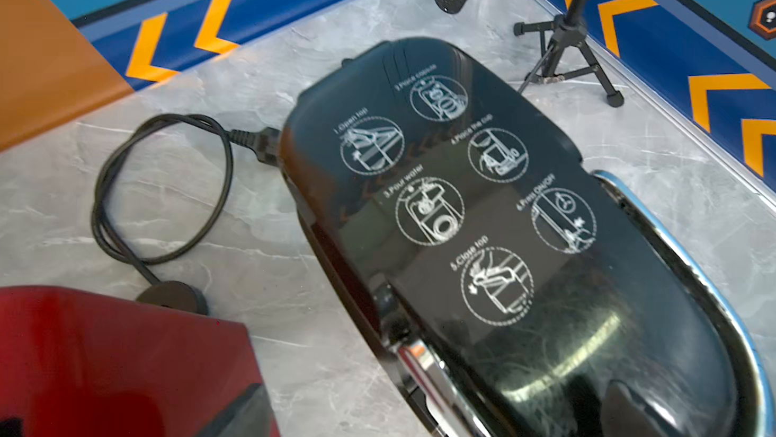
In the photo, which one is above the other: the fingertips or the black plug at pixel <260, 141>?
The black plug at pixel <260, 141>
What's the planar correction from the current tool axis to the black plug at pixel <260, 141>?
Left by 19 cm / down by 3 cm
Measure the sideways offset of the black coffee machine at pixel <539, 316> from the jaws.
Right by 3 cm
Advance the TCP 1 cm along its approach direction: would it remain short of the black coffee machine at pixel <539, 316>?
Yep
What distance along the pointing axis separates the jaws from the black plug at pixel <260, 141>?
30 cm
